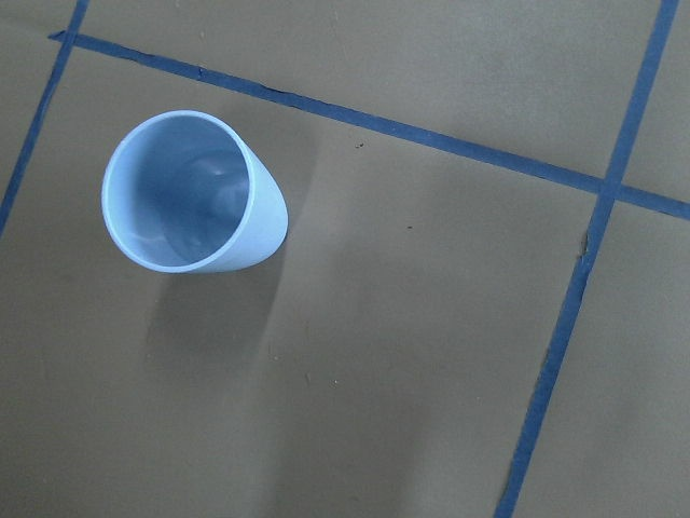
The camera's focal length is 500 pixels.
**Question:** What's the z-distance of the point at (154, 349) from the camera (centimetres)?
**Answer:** About 34.4cm.

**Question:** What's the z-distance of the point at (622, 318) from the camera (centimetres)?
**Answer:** About 30.0cm.

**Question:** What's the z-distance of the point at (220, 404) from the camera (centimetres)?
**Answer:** About 33.4cm.

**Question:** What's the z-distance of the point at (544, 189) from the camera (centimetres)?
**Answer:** About 31.3cm.

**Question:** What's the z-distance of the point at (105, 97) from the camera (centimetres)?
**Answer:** About 36.7cm.

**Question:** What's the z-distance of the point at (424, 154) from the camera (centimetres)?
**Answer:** About 32.7cm.

